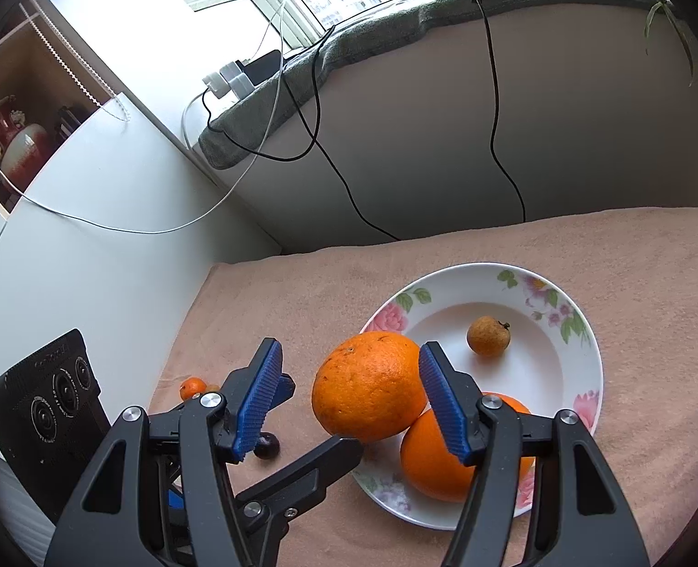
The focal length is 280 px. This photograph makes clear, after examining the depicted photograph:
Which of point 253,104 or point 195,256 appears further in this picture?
point 195,256

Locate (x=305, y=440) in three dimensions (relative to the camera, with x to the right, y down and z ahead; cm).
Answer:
(-3.8, 13.9, 22.0)

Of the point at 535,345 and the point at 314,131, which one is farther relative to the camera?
the point at 314,131

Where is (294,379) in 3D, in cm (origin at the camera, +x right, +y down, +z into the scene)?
(-5.3, 9.4, 26.2)

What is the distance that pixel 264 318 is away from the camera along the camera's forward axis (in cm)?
33.5

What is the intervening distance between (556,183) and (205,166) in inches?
23.26

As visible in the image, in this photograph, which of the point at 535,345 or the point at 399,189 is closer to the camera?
the point at 535,345

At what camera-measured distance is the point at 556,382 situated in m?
0.13

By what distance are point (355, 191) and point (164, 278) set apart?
35.4cm

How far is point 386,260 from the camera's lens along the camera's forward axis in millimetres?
282

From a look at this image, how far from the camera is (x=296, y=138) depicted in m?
0.36

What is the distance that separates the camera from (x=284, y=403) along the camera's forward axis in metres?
0.25

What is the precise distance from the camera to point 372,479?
15.0 cm

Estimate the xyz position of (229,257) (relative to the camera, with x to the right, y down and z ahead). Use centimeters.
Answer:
(-24.1, -5.1, 53.2)

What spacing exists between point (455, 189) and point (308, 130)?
8.56 inches

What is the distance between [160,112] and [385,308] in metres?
0.53

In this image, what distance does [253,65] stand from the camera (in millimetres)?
320

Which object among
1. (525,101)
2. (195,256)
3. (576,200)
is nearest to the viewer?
(525,101)

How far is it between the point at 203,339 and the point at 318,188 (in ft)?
0.99

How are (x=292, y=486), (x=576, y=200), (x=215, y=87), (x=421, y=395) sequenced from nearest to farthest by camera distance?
1. (x=292, y=486)
2. (x=421, y=395)
3. (x=576, y=200)
4. (x=215, y=87)

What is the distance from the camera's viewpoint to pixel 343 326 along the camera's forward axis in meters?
0.27

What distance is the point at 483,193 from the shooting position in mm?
347

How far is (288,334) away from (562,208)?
410 millimetres
